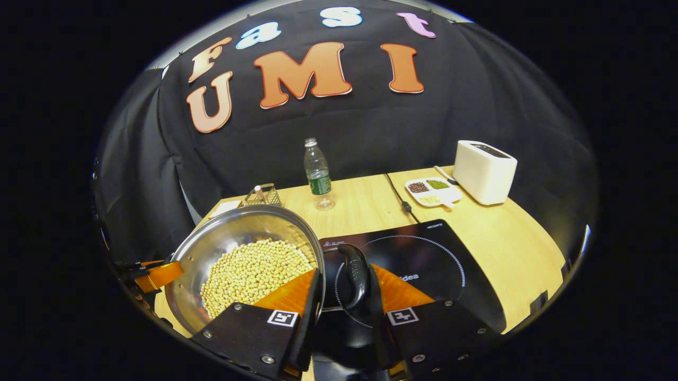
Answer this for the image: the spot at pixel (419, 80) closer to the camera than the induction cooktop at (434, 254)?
no
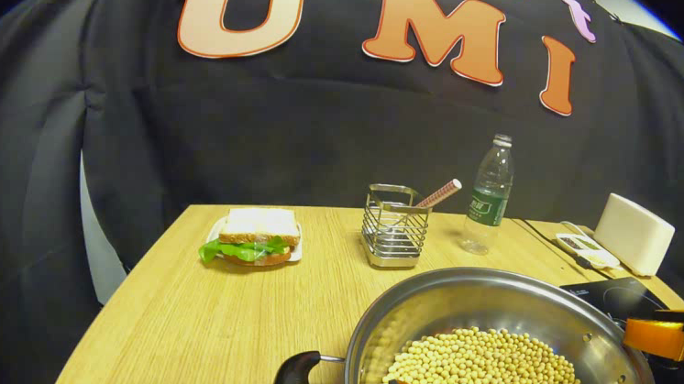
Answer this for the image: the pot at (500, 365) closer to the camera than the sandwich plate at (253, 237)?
yes
